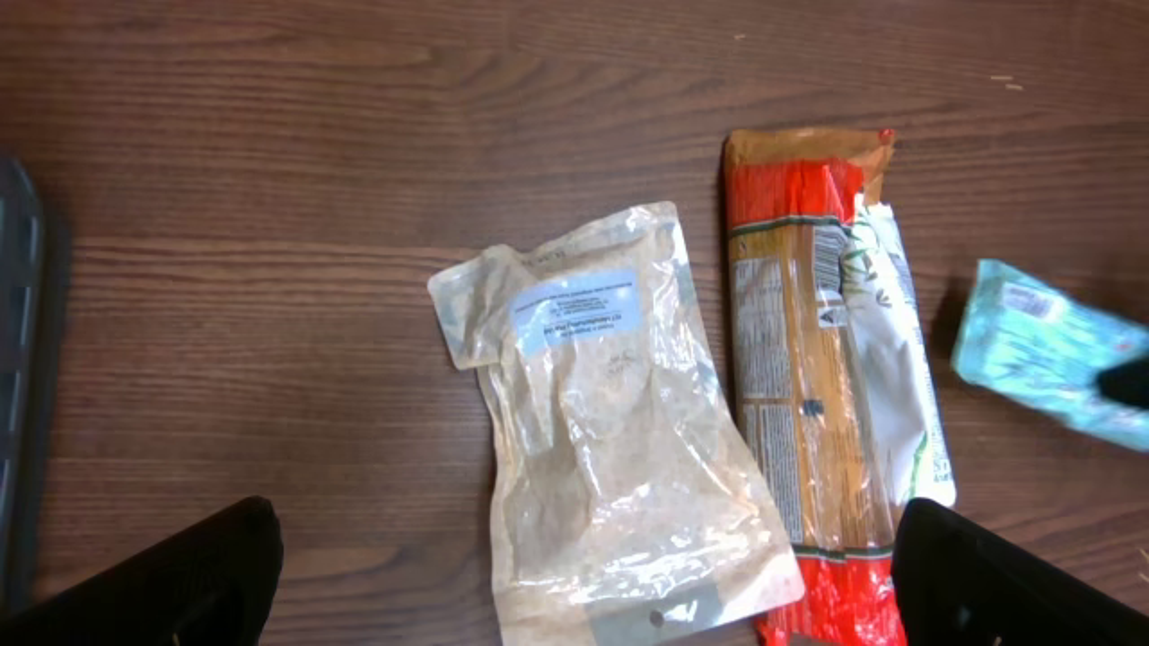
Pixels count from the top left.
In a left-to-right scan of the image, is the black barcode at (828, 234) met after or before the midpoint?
after

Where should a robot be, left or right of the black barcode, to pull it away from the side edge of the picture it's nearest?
left

